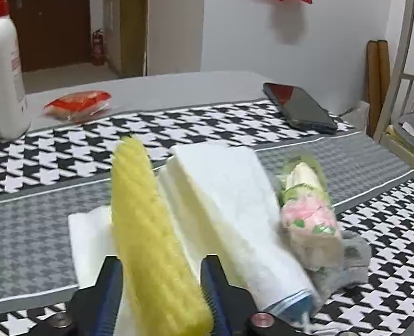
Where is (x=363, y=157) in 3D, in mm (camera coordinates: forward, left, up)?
(349, -205, 16)

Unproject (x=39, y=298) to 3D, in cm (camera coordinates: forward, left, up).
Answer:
(14.6, 9.9, -7.9)

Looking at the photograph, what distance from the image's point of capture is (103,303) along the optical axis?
8.0 centimetres

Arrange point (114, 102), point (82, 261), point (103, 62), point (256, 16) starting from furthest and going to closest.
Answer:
point (103, 62) > point (256, 16) > point (114, 102) > point (82, 261)

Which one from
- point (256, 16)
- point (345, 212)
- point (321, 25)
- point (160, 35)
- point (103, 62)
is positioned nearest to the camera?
point (345, 212)

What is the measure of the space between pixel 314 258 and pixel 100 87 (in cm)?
42.4

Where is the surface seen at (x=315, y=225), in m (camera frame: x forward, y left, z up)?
(0.154, -0.061, -0.030)

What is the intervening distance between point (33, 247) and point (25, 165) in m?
0.118

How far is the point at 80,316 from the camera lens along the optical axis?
0.240ft

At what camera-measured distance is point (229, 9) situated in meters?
1.266

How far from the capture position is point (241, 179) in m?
0.186

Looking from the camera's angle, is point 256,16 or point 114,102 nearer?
point 114,102

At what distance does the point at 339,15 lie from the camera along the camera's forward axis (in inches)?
62.02

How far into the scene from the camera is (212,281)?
0.099m

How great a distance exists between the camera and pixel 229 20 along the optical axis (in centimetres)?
130.0

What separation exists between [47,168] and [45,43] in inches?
145.70

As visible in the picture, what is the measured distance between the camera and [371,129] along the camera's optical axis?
2028mm

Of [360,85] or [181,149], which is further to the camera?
[360,85]

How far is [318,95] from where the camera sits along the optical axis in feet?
6.040

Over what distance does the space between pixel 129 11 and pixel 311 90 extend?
1.764 m

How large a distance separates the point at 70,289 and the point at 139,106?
0.287 meters

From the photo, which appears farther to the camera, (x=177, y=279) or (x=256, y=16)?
(x=256, y=16)

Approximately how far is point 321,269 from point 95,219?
16.0cm
